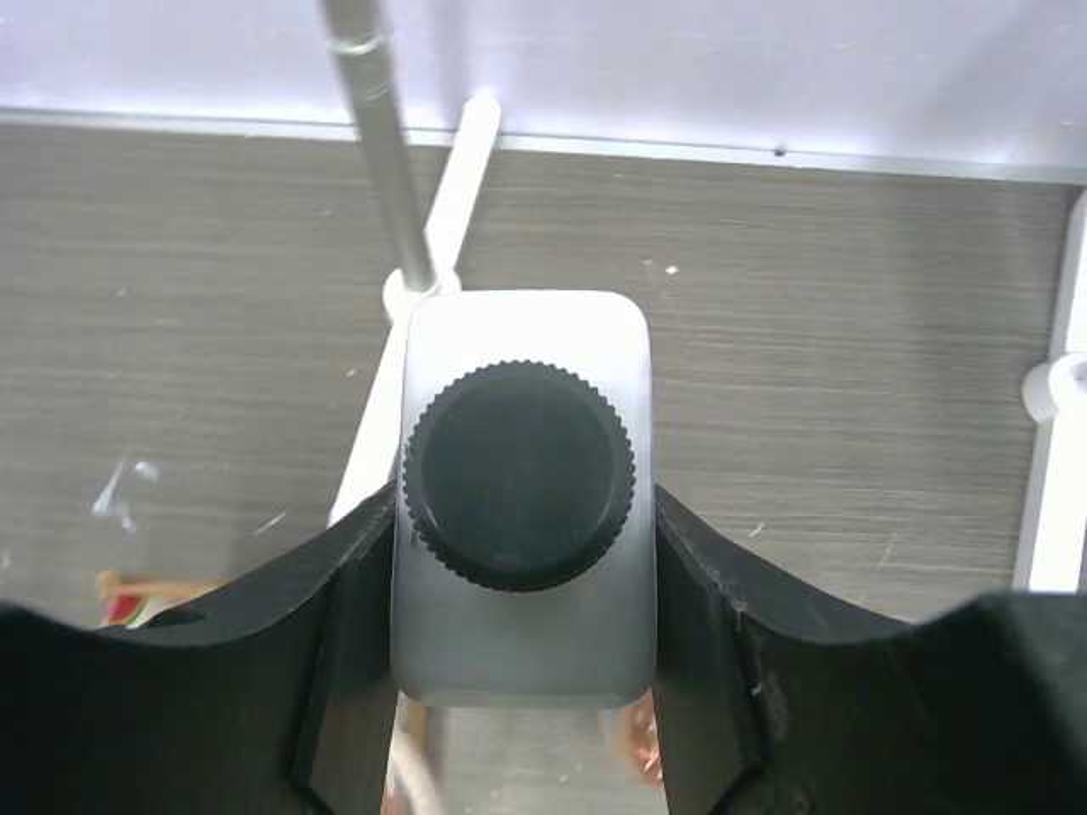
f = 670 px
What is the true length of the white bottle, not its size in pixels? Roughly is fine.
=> 8 cm.
